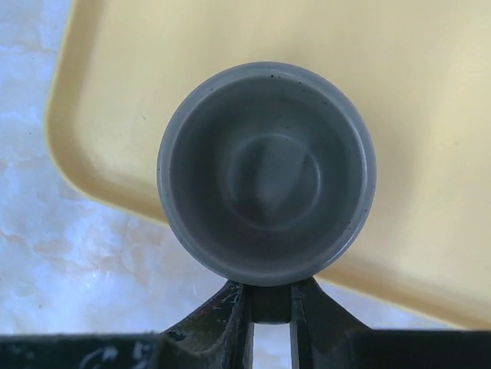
- Can the hand, opened 3.8 cm, get around the dark grey-green cup at (268, 169)?
- No.
- Tell me how far into the scene the yellow tray at (463, 87) sits, measured from the camera. No need to be exact.
- 17 cm.
- Work out how far the dark grey-green cup at (268, 169) is from the yellow tray at (463, 87). No need to be exact.
- 10 cm.
- What's the z-distance of the dark grey-green cup at (268, 169) from the camera? No need to be exact.
- 14 cm.
